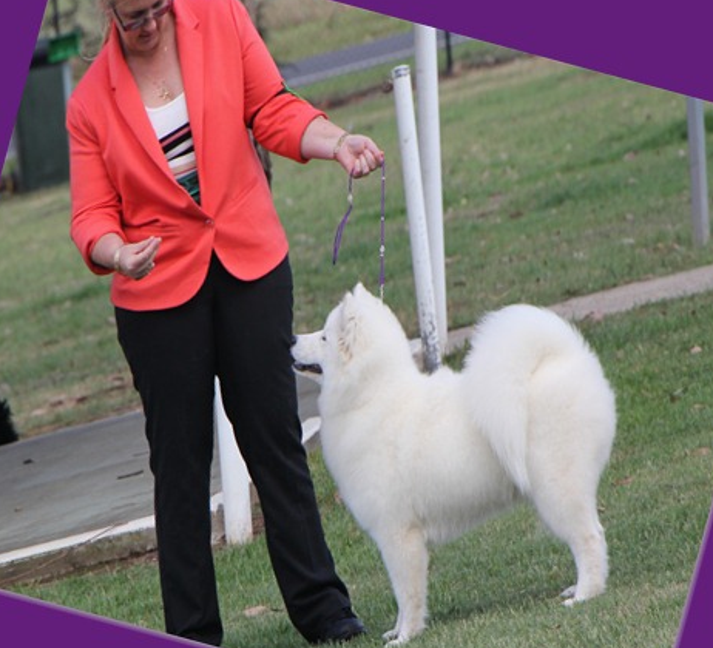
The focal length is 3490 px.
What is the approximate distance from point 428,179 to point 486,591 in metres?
4.51

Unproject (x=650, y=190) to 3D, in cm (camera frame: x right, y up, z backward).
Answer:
(137, 62, -1629)

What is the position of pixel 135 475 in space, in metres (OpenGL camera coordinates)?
(-0.93, -0.64, -14.66)

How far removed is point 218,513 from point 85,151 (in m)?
3.37

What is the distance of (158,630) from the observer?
41.5 feet

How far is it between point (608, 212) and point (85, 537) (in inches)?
135

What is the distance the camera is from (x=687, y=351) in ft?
48.8

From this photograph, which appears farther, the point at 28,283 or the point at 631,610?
the point at 28,283

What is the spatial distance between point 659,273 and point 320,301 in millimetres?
2442

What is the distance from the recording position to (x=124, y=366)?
57.5 feet

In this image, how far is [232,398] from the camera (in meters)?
12.3

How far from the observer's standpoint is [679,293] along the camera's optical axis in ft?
51.2

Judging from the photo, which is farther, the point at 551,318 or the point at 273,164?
the point at 273,164

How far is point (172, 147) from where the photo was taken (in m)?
11.8

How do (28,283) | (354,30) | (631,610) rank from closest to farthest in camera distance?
(631,610) < (354,30) < (28,283)

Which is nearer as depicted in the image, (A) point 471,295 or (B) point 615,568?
(B) point 615,568

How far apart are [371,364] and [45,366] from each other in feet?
20.1

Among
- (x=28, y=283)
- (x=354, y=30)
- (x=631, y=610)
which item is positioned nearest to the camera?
(x=631, y=610)

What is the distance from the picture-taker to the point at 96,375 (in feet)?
57.7

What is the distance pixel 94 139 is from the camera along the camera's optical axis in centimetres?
1190

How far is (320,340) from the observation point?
12440 mm

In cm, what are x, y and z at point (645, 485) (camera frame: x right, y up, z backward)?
(113, -63, -1359)

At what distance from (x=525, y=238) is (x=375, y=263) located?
197 centimetres
